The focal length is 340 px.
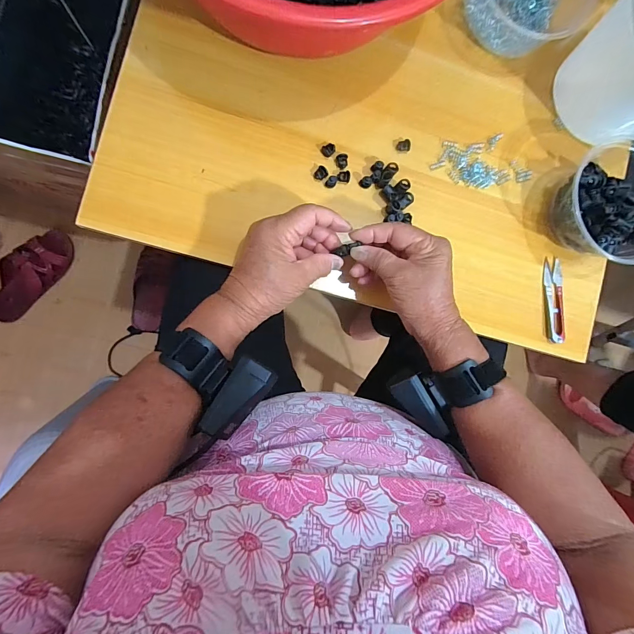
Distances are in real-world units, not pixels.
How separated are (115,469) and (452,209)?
0.407 m

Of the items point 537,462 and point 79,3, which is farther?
point 79,3

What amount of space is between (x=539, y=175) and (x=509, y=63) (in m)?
0.139

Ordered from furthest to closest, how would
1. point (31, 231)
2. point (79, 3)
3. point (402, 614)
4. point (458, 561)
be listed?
point (31, 231), point (79, 3), point (458, 561), point (402, 614)

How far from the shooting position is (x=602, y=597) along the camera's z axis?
8.30 inches

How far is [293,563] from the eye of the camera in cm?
17.9

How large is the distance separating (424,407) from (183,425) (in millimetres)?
216

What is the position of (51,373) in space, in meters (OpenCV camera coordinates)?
(-0.615, 0.130, 0.787)

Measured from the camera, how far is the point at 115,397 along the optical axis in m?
0.248

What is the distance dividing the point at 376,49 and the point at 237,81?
0.528 feet

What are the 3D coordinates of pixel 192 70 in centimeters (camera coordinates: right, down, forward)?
(-12.9, -25.6, 35.3)

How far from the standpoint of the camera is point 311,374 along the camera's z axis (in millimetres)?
870

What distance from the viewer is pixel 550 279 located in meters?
0.411

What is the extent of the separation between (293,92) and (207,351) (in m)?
0.296

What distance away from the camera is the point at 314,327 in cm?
86.4

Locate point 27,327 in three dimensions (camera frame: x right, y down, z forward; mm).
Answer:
(-663, 25, 774)

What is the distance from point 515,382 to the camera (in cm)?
97.5

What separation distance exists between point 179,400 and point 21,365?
0.769 meters

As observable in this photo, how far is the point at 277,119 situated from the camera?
1.208 ft

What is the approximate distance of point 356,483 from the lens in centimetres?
21.9

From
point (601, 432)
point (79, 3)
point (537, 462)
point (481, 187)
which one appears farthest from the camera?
point (601, 432)

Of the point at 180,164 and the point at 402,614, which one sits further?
the point at 180,164
